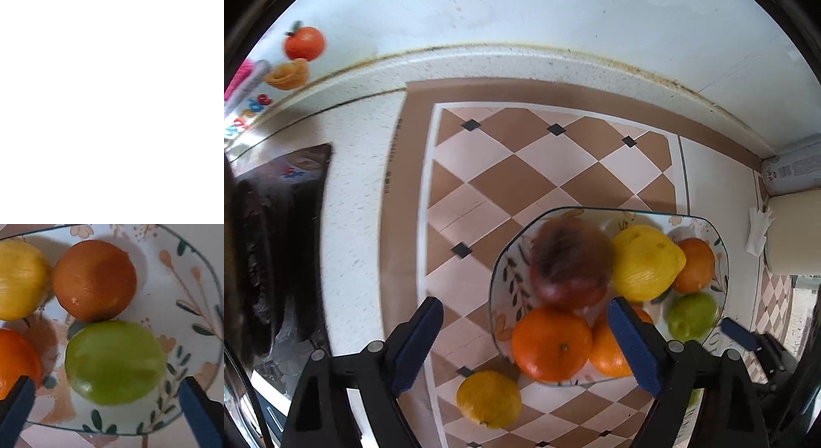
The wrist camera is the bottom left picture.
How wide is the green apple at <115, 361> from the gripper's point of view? about 6.1 cm
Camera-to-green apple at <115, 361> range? about 12.0 cm
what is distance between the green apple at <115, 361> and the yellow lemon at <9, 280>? about 8.4 cm
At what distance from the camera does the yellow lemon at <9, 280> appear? about 13.4 cm
